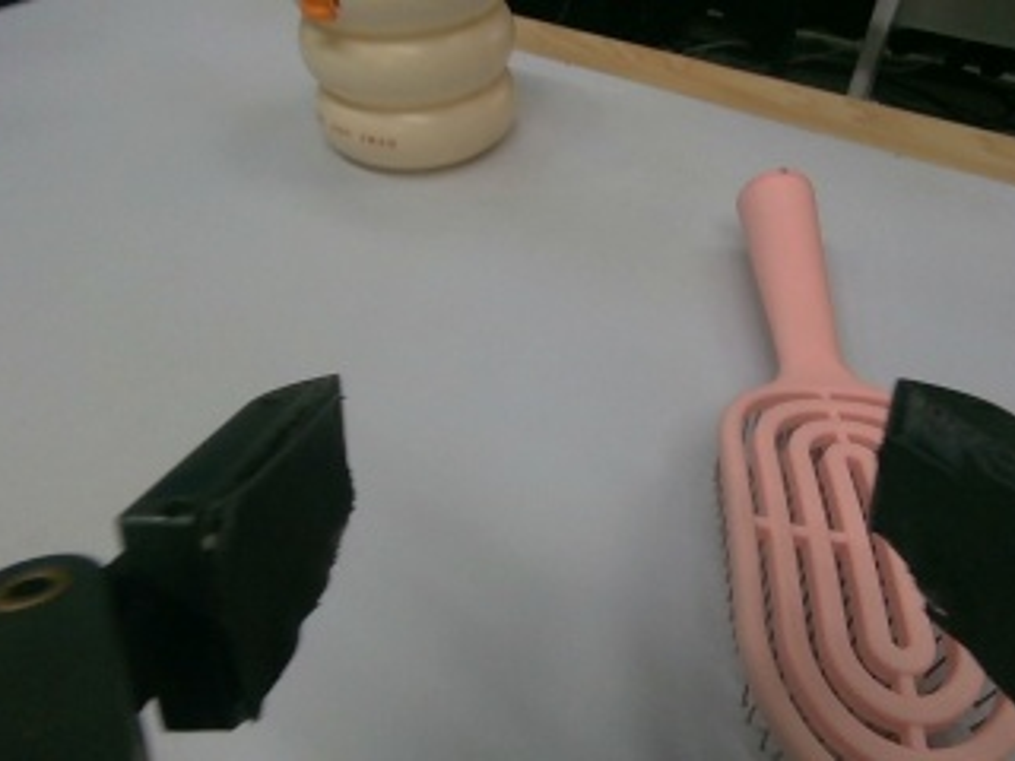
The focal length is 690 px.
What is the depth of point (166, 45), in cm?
45.3
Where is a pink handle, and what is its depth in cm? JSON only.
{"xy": [778, 210], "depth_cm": 25.9}
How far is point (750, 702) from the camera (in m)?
0.164
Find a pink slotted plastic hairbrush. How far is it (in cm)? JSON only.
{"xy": [870, 689], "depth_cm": 14.3}
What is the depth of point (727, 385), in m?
0.244
